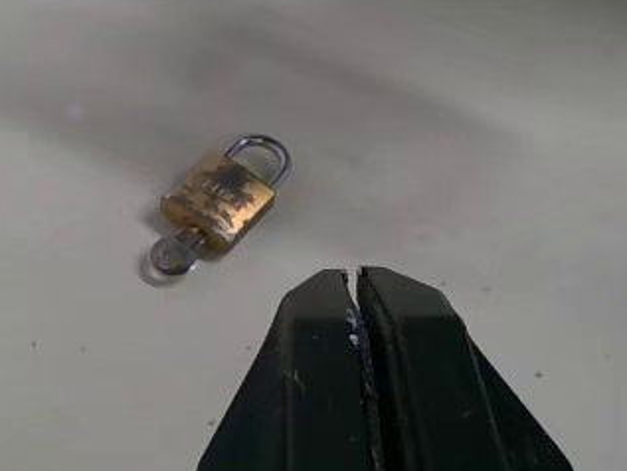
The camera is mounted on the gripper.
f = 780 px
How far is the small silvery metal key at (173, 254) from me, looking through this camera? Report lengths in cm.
19.4 centimeters.

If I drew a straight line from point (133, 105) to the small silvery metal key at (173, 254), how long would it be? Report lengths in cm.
5.3 centimeters.

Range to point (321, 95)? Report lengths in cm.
24.0 centimeters.

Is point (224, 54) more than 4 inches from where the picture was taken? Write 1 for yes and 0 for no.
1

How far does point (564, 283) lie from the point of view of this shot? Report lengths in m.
0.214 meters.

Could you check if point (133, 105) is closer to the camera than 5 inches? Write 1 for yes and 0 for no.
0

